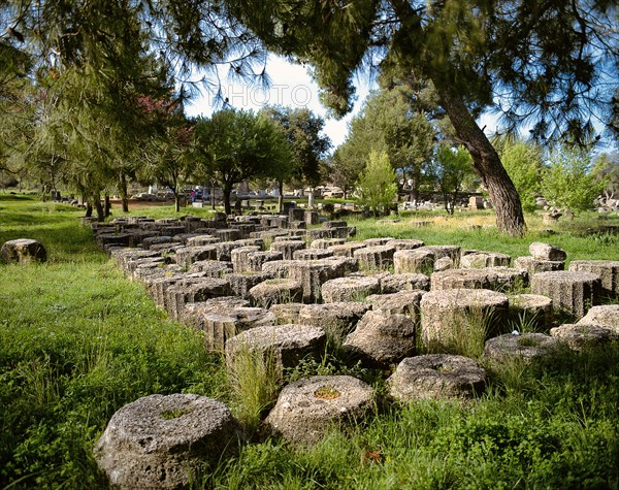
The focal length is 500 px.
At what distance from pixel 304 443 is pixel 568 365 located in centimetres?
218

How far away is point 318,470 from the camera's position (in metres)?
2.95

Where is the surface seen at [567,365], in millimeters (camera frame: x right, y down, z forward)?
(2011, 939, 3928)

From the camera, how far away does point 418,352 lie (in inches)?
200

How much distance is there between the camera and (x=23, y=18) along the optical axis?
4.90 meters

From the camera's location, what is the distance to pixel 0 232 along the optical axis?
18.8 meters

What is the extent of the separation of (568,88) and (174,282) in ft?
18.9

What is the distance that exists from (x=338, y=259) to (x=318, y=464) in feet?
18.3

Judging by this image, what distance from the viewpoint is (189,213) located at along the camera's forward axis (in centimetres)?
3080

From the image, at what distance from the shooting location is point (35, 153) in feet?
21.1

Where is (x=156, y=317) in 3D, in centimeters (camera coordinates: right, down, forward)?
(-205, 97, 675)

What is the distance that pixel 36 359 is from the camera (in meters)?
4.18

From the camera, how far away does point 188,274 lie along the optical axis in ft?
26.3

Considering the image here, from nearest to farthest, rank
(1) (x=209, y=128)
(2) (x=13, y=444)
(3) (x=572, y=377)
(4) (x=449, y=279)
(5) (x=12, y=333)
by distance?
(2) (x=13, y=444)
(3) (x=572, y=377)
(5) (x=12, y=333)
(4) (x=449, y=279)
(1) (x=209, y=128)

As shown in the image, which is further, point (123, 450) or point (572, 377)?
point (572, 377)

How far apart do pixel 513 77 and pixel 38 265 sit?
425 inches

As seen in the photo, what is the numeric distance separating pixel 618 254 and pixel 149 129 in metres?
9.00

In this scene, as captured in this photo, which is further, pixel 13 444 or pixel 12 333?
pixel 12 333

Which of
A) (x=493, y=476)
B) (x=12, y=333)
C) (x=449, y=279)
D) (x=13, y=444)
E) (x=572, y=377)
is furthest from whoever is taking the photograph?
(x=449, y=279)

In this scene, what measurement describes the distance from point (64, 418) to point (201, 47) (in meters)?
4.44

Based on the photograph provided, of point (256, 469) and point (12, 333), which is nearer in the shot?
point (256, 469)

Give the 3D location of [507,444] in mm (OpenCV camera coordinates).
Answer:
(1158, 1167, 2959)

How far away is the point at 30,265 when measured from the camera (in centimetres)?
1156
